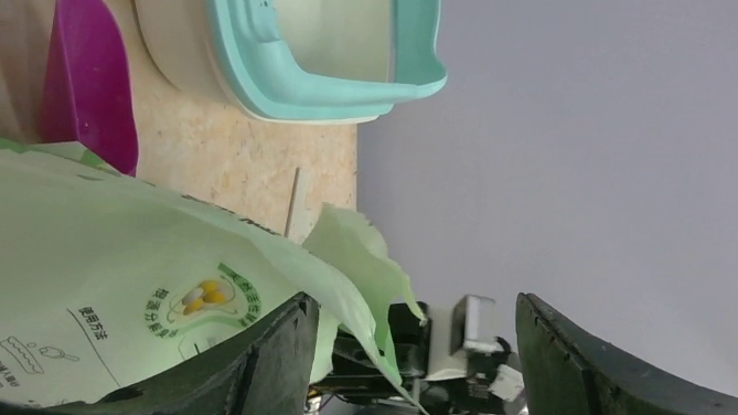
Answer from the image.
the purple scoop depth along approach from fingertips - 20.4cm
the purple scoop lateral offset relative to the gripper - 21.9cm to the left
